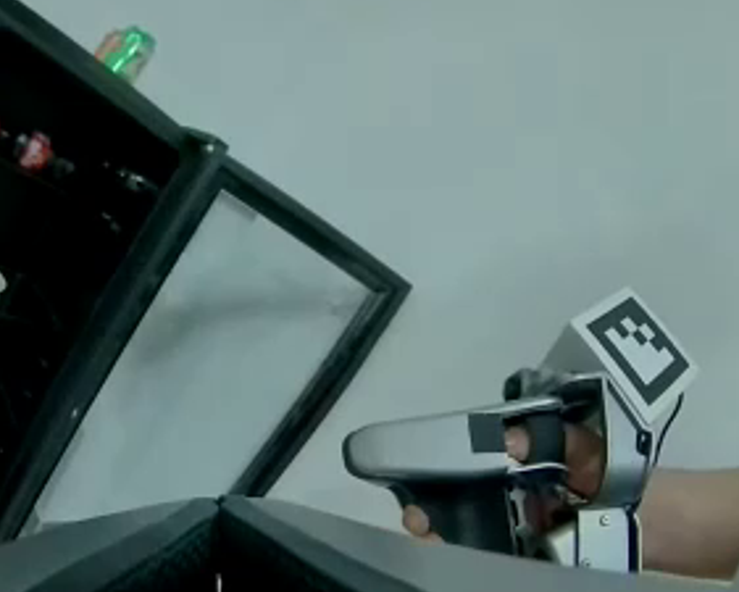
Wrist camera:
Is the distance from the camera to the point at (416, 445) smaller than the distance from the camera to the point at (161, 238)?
yes
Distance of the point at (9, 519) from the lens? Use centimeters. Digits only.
46.8
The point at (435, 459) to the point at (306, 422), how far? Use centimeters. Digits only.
51.3
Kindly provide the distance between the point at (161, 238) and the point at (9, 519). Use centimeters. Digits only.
62.2
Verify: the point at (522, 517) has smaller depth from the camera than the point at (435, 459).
no
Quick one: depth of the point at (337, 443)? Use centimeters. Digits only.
66.6
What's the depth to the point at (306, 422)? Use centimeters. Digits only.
67.2
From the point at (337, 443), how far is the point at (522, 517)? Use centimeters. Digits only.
47.5
